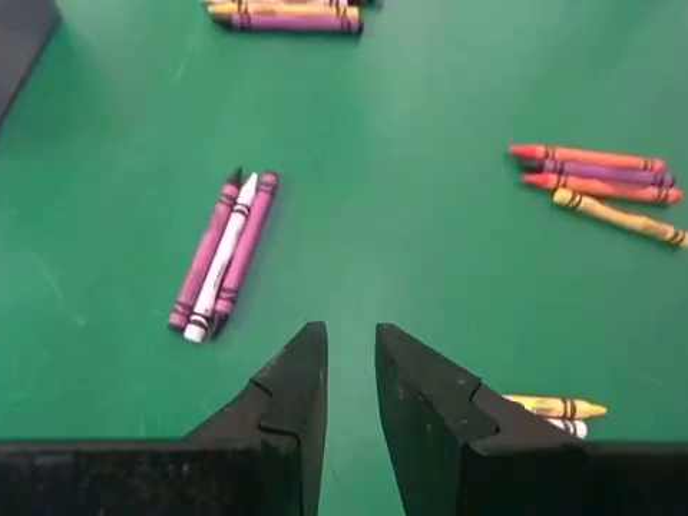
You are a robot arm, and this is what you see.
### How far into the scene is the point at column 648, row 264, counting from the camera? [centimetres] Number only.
27.1

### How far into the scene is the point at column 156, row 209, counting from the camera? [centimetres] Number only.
23.6

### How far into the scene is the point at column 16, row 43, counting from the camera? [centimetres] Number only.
23.2

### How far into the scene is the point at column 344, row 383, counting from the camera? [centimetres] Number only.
22.3

